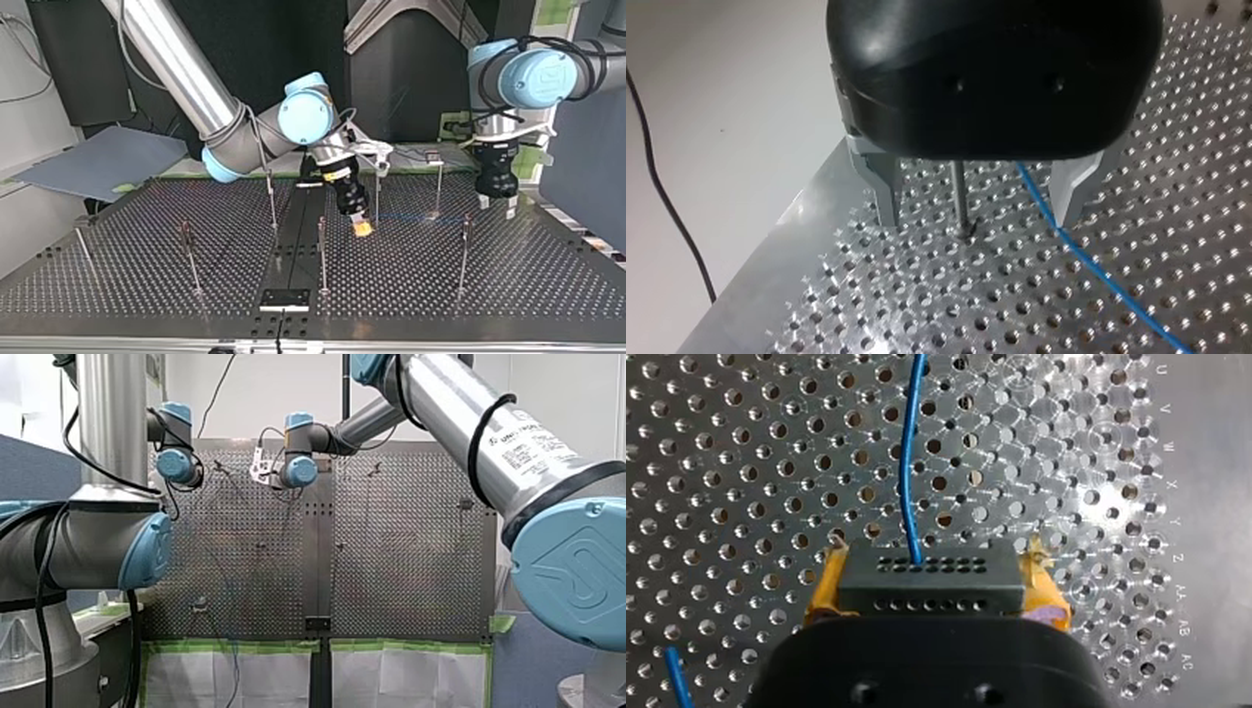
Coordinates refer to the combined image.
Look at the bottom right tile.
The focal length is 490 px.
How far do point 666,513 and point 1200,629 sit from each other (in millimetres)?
299

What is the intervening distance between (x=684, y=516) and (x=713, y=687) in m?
0.10

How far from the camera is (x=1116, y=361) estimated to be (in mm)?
257

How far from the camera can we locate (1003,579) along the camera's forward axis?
112 millimetres

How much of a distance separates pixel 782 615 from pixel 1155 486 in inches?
8.47

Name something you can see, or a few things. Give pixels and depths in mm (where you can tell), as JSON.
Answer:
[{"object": "black connector", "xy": [928, 581], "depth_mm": 111}, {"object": "blue cable", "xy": [907, 459]}]

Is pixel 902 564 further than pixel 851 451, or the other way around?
pixel 851 451

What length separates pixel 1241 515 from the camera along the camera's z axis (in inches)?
10.53

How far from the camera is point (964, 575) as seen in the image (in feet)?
0.37

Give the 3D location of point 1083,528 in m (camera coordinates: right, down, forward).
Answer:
(0.078, -0.001, 0.267)

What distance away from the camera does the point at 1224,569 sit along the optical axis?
271mm

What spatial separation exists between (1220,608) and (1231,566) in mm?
24

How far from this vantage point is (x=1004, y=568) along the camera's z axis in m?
0.12

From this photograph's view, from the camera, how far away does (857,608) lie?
0.368 ft

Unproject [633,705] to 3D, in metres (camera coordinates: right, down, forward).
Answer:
(-0.175, 0.100, 0.277)

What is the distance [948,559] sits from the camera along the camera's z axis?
0.12 m

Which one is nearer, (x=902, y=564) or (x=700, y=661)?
(x=902, y=564)
